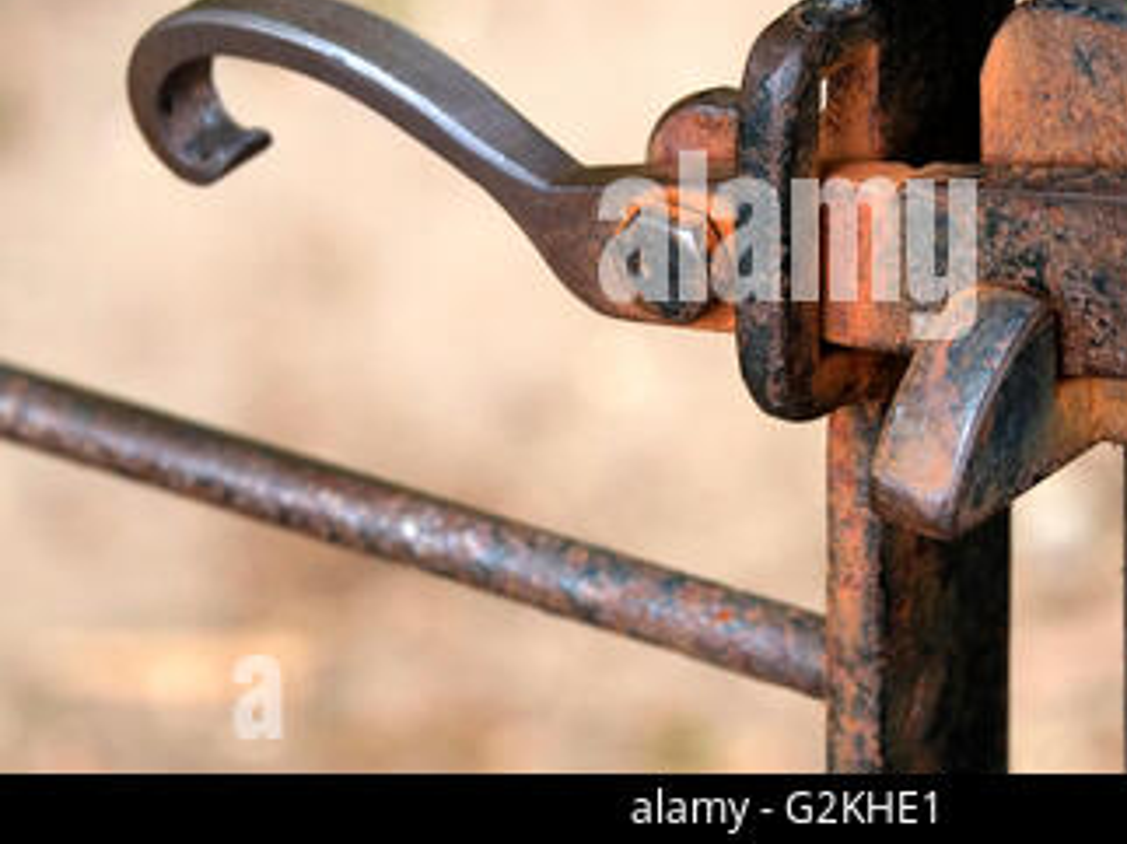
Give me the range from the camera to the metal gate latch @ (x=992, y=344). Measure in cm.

~55.8 centimetres.

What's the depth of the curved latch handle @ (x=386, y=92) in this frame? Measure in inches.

~24.1 inches.

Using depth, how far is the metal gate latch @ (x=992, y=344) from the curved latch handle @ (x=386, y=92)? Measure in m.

~0.127 metres.

